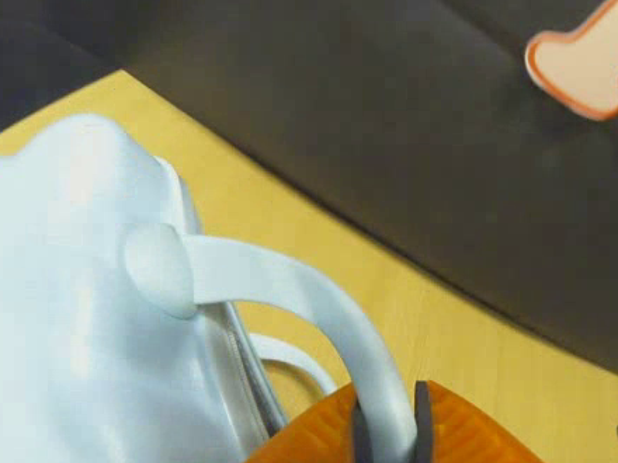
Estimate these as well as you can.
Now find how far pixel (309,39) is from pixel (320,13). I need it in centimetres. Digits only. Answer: 3.5
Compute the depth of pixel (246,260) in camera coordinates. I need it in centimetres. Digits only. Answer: 14.9
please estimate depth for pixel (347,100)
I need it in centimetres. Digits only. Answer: 44.5
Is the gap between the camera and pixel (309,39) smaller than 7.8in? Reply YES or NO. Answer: NO
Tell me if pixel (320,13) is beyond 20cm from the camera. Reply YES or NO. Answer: YES
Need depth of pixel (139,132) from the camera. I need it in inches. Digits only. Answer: 20.4
